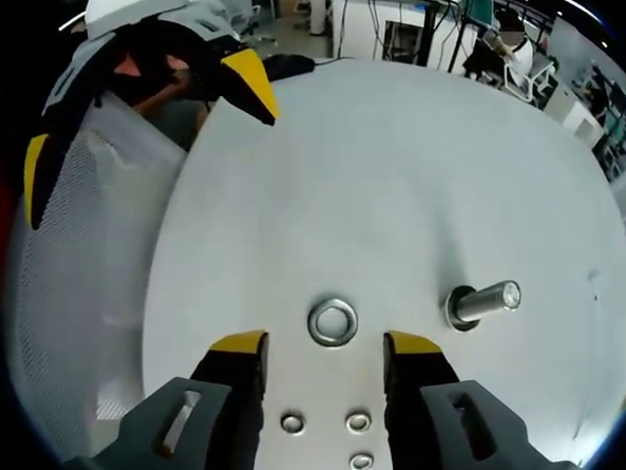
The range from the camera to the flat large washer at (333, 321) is 14.9 centimetres.
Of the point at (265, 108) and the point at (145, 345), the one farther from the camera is the point at (145, 345).
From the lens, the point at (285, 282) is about 16.3 centimetres away.
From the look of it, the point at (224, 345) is 8.6 centimetres from the camera.
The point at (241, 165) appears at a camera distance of 21.9 centimetres.
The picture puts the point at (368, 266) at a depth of 16.4 centimetres.
